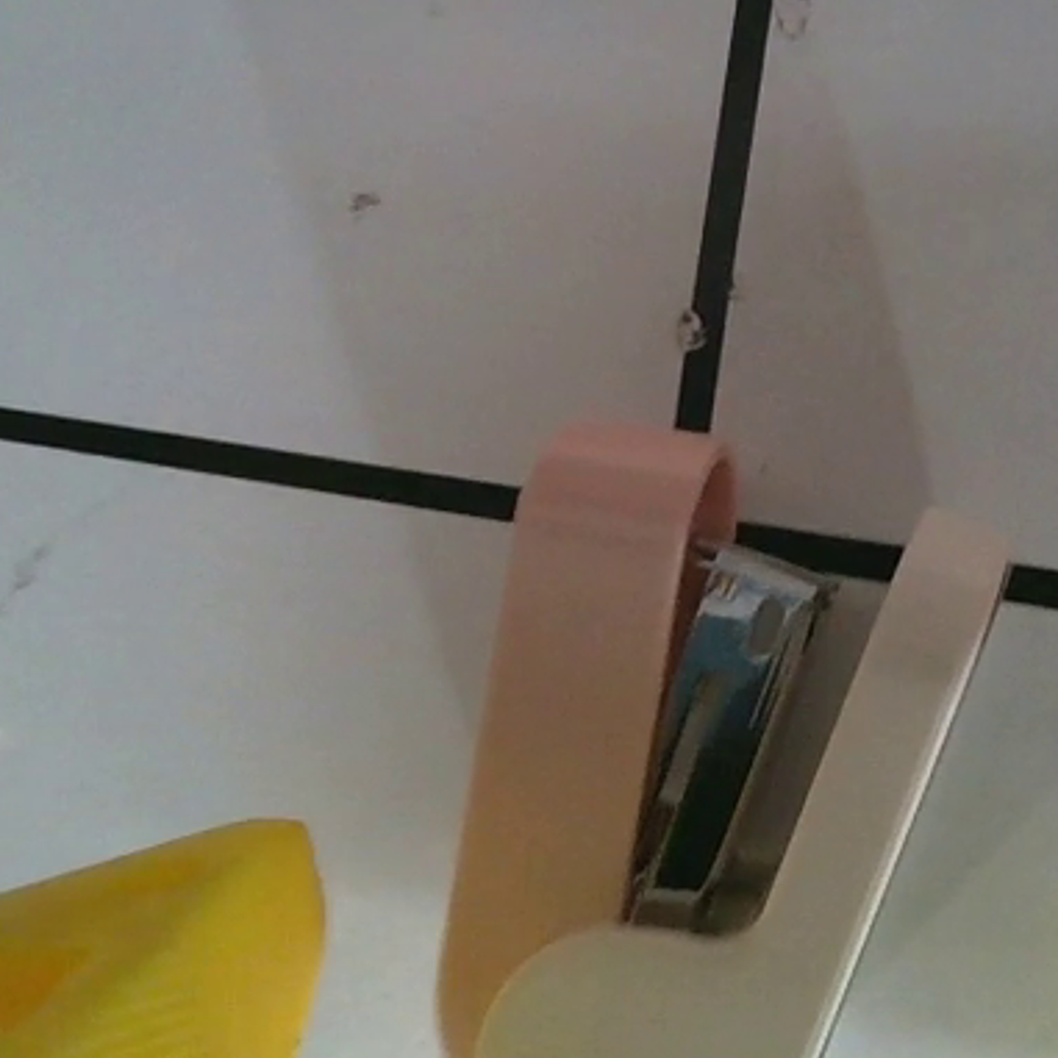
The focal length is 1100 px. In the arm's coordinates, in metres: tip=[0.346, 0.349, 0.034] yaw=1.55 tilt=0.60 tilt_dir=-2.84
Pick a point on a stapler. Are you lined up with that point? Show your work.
Stapler: at (584, 737)
Spot straight below the gripper: (717, 868)
Error right in the picture ≈ -0.010 m
Error up in the picture ≈ 0.012 m
Picture right, in the arm's axes = (cos(yaw), sin(yaw)) = (cos(1.55), sin(1.55)) = (0.021, 1.000)
Picture up, in the arm's axes = (-sin(yaw), cos(yaw)) = (-1.000, 0.021)
Move = error right × picture right + error up × picture up = -0.010 × (0.021, 1.000) + 0.012 × (-1.000, 0.021) = (-0.012, -0.010) m
Target = tip + move = (0.346, 0.349) + (-0.012, -0.010) = (0.334, 0.339) m
Distance to move = √((-0.012)² + (-0.010)²) = 0.016 m
Lined up (within 0.02 m)? 0.016 < 0.02, so yes
